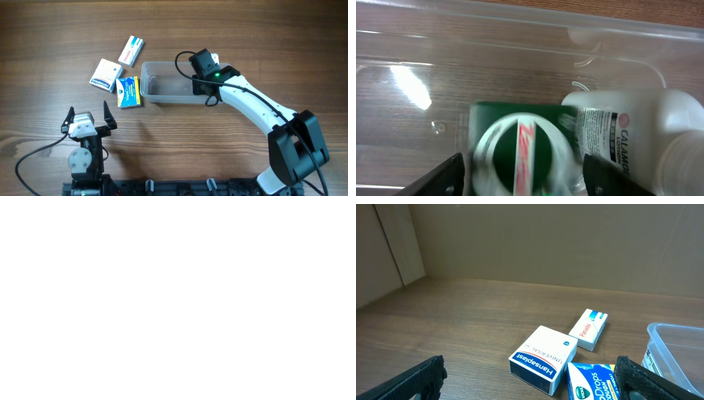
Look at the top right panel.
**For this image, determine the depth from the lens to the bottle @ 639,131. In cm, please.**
The bottle @ 639,131 sits about 7.0 cm away.

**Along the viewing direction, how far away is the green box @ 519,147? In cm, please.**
Approximately 10.3 cm.

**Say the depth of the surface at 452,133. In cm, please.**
Close to 15.8 cm.

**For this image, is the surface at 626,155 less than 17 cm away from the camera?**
Yes.

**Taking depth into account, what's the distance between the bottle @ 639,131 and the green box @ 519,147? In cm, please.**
I'd say 6.2 cm.

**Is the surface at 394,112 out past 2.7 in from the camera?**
Yes.

